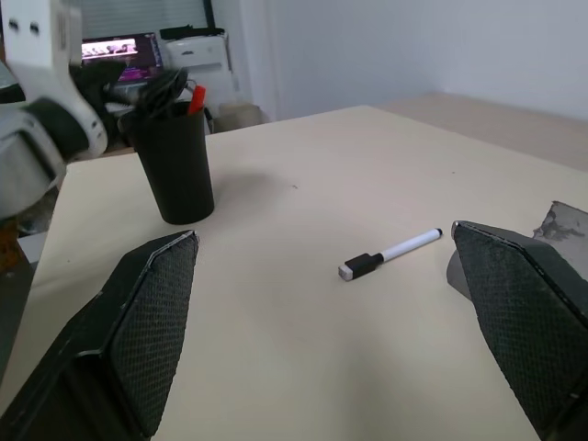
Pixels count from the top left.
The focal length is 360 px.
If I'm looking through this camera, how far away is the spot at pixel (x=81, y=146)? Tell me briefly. From where the picture was taken, the spot at pixel (x=81, y=146) is about 27.6 centimetres away.
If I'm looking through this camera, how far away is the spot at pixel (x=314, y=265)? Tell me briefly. From where the picture was taken, the spot at pixel (x=314, y=265) is about 30.1 centimetres away.
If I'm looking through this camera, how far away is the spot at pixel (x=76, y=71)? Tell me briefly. From where the picture was taken, the spot at pixel (x=76, y=71) is about 27.5 centimetres away.
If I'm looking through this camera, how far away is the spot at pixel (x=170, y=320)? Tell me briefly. From where the picture was taken, the spot at pixel (x=170, y=320) is about 7.8 centimetres away.
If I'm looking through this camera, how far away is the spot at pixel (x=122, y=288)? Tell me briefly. From where the picture was taken, the spot at pixel (x=122, y=288) is about 6.5 centimetres away.
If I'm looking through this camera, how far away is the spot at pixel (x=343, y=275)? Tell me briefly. From where the picture was taken, the spot at pixel (x=343, y=275) is about 27.9 centimetres away.
